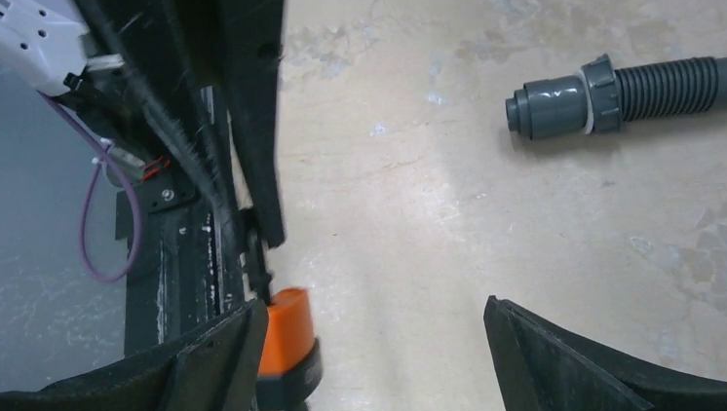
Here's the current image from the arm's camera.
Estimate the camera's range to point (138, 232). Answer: about 20.0in
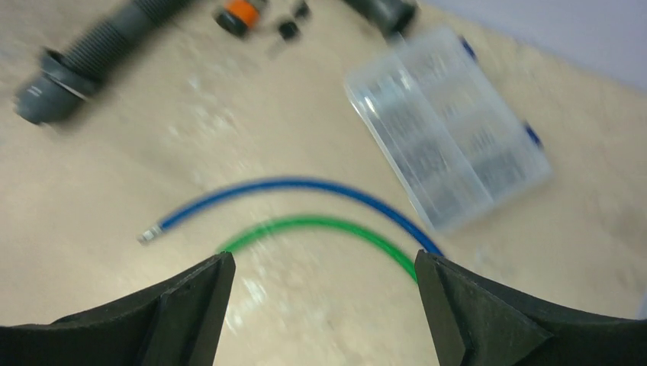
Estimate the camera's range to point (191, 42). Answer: about 17.9in
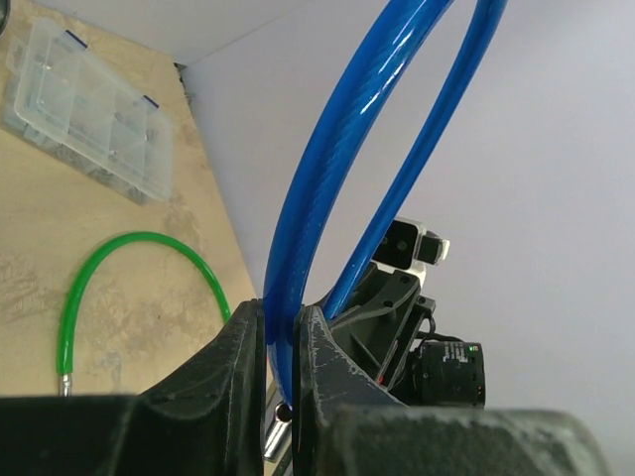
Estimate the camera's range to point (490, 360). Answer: about 28.1in
